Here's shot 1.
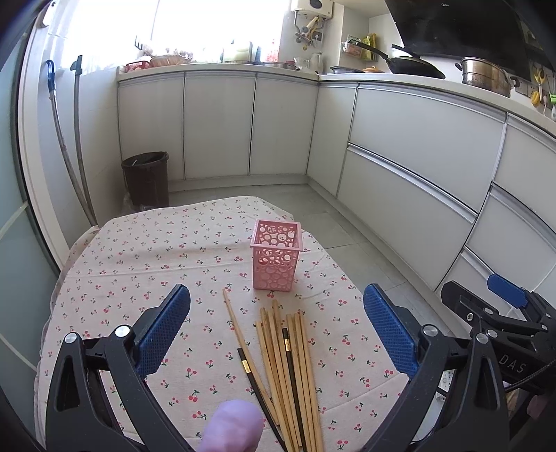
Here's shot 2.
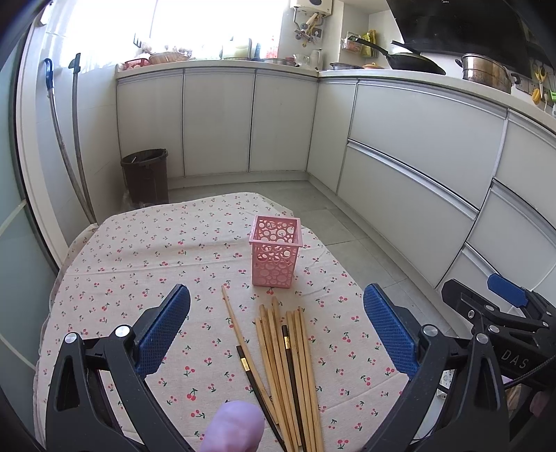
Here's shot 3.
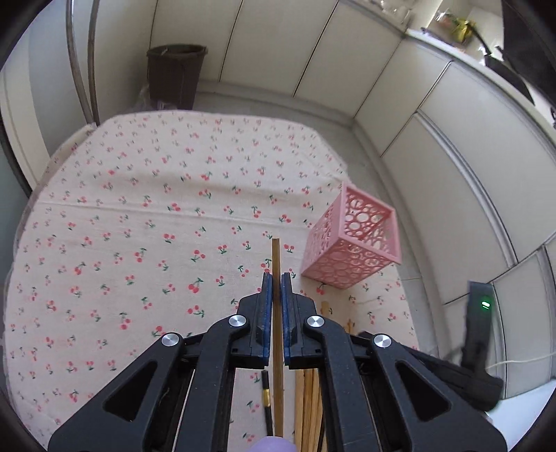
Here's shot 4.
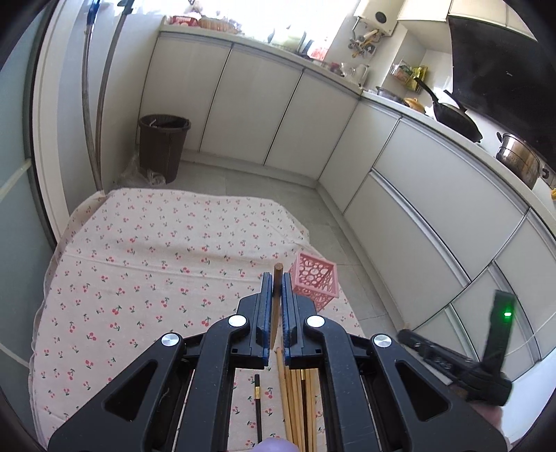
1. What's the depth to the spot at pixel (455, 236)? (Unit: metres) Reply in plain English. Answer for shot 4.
The camera is 0.564 m from the spot at pixel (455, 236).
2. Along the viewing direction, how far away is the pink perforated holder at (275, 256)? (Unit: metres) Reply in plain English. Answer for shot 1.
Around 0.324 m.
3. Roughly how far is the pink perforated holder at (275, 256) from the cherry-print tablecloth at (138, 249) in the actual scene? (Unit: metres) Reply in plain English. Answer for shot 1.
Straight line: 0.309 m.
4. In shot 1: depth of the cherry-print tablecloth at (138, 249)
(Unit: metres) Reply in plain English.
Roughly 0.397 m.
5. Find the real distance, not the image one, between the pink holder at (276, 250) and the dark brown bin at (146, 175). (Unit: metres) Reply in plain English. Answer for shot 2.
~0.850 m
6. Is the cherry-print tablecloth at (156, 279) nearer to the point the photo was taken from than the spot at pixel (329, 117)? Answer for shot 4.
Yes.
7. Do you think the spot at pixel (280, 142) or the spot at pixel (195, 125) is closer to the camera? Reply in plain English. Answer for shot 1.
The spot at pixel (195, 125) is closer.
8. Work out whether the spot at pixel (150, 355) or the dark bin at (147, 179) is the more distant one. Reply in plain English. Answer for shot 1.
The dark bin at (147, 179) is farther.
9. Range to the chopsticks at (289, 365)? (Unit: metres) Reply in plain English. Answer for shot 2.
About 0.244 m.
